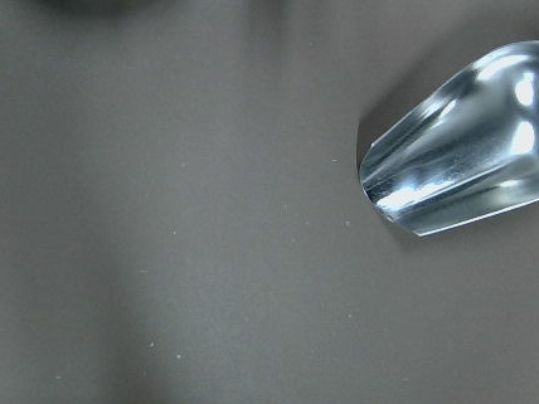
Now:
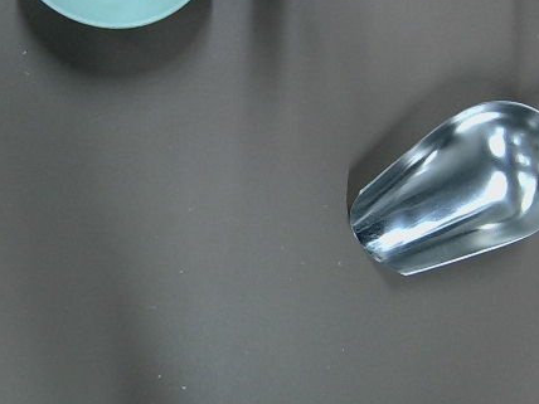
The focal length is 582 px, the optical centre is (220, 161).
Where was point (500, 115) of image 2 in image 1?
[529, 57]
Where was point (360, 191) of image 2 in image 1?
[372, 145]
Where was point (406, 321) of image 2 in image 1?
[418, 285]
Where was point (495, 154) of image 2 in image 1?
[522, 102]
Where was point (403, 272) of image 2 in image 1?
[417, 232]
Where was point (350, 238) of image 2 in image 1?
[360, 196]
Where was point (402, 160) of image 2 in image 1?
[418, 110]
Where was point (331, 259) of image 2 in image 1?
[339, 219]
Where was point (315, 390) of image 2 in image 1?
[319, 358]
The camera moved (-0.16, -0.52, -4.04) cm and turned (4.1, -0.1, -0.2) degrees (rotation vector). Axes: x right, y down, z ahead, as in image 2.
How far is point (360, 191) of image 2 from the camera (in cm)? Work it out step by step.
Match in image 1: (372, 145)
Lens distortion: small
Corrected for the turn = (372, 145) rotated by (-4.1, 0.1, 0.2) degrees = (373, 187)
Shift in x = 373 - 360 = 13 px
Pixels from centre = 373 - 220 = 153 px
Depth = (focal length × move right - pixels from centre × move ahead) / shift = (582 × (-0.16) - 153 × (-4.04)) / 13 = (-93.12 - (-618.12)) / 13 = 525 / 13 = 40.4 cm
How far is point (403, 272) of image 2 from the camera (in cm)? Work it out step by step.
Match in image 1: (417, 232)
Lens distortion: small
Corrected for the turn = (417, 232) rotated by (-4.1, 0.1, 0.2) degrees = (420, 275)
Shift in x = 420 - 403 = 17 px
Pixels from centre = 420 - 220 = 200 px
Depth = (focal length × move right - pixels from centre × move ahead) / shift = (582 × (-0.16) - 200 × (-4.04)) / 17 = (-93.12 - (-808)) / 17 = 714.88 / 17 = 42.1 cm
